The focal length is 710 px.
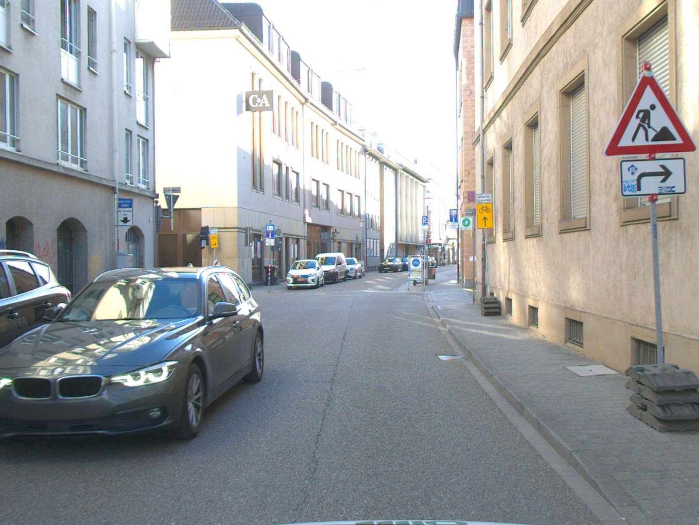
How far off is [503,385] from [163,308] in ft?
13.8

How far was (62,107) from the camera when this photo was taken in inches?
678

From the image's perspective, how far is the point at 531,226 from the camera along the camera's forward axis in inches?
566

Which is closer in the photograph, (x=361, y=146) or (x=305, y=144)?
(x=305, y=144)

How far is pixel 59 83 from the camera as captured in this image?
55.3 feet

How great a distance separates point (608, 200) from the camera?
369 inches

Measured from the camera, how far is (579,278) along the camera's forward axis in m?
10.8

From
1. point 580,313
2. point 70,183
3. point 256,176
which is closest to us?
point 580,313

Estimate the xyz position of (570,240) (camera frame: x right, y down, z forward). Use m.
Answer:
(3.55, -0.33, 11.22)

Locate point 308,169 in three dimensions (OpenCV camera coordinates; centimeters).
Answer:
(-300, -645, 5135)

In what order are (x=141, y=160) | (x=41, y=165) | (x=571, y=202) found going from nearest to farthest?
(x=571, y=202), (x=41, y=165), (x=141, y=160)

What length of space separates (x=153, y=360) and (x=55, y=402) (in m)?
0.85

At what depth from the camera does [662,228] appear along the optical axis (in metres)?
7.64

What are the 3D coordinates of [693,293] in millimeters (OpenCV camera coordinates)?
(3437, 295, 6922)

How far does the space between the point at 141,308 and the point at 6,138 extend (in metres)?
8.09

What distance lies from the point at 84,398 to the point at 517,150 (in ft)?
38.6

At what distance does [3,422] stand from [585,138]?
342 inches

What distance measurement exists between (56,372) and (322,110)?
49.7 meters

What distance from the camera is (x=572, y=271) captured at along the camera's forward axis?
11.1 m

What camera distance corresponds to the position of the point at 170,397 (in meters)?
6.06

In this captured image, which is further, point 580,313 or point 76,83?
point 76,83

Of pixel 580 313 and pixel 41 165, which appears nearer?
pixel 580 313

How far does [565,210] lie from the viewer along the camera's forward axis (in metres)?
11.5
